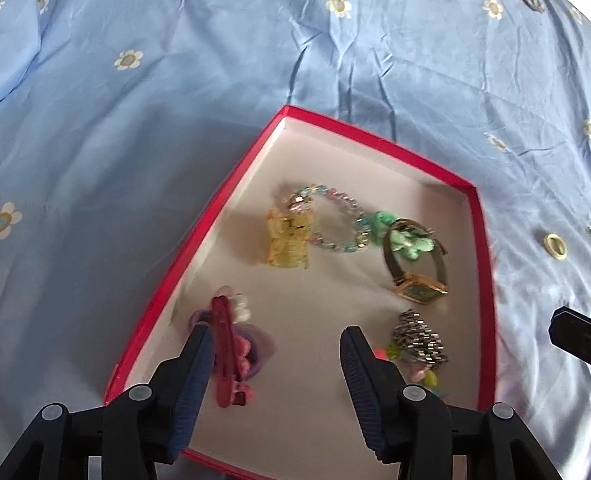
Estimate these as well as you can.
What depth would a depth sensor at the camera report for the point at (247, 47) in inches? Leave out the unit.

15.5

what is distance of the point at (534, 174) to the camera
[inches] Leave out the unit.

14.9

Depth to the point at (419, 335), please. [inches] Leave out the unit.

7.3

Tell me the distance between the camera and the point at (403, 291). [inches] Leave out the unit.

8.3

